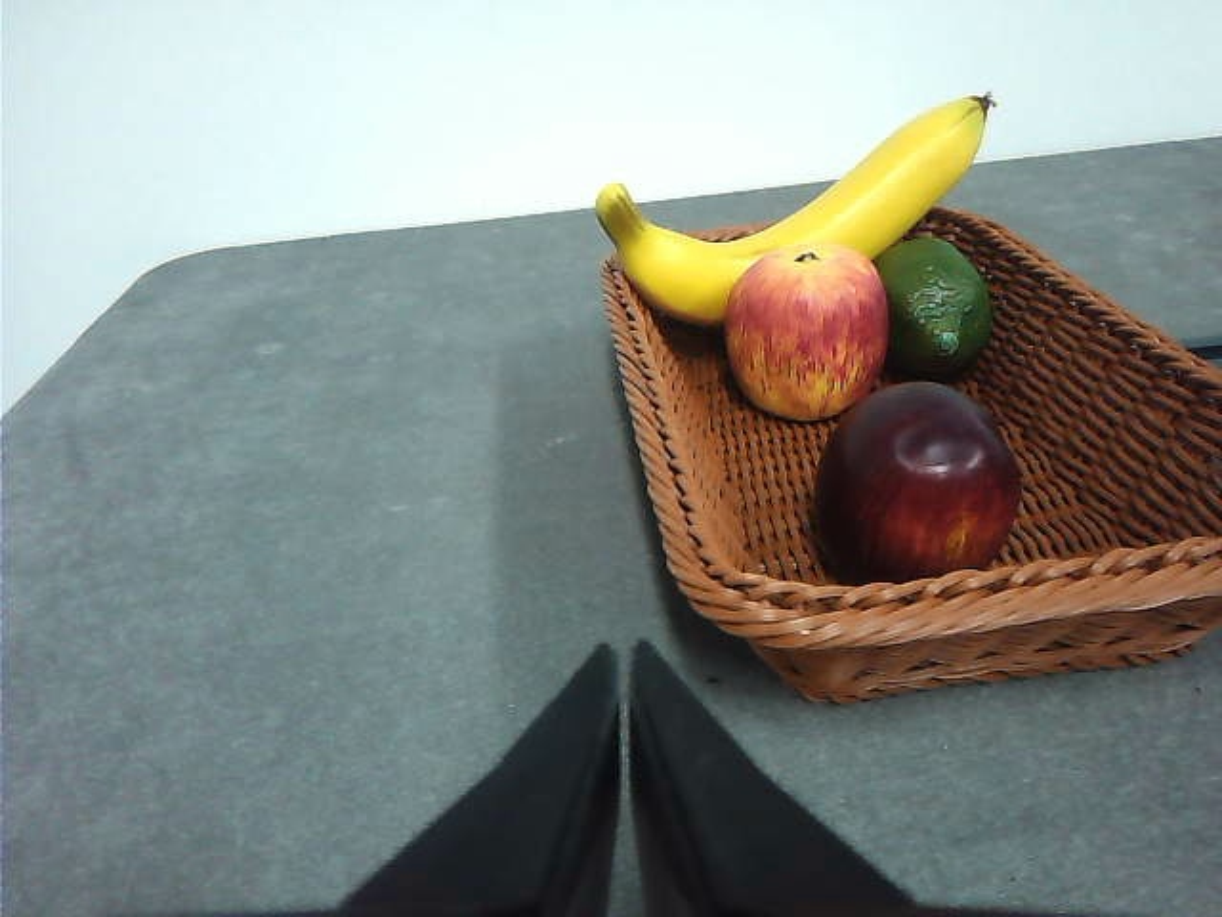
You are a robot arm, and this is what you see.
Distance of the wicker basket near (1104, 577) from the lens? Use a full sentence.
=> The camera is separated from the wicker basket near (1104, 577) by 21.3 centimeters.
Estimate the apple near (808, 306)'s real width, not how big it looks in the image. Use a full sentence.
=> In reality, the apple near (808, 306) is 6.6 centimeters wide.
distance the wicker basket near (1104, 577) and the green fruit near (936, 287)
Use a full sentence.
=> The straight-line distance between the wicker basket near (1104, 577) and the green fruit near (936, 287) is 19.2 centimeters.
